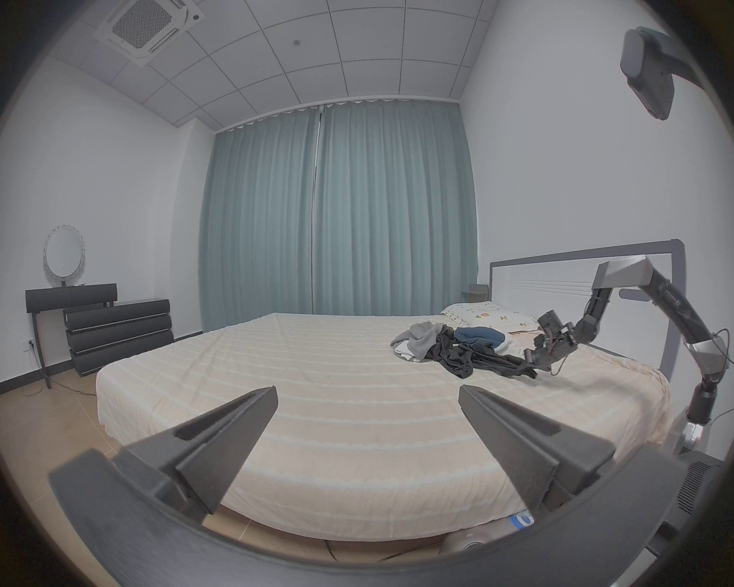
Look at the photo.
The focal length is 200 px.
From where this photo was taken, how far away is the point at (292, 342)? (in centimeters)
about 93.3 centimeters
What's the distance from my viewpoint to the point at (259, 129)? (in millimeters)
about 1923 millimeters
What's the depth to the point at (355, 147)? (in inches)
about 73.2 inches
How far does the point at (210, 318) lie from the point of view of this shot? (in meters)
about 2.130 meters
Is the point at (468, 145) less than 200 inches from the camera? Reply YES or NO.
YES
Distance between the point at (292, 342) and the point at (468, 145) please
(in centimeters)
about 256.6 centimeters
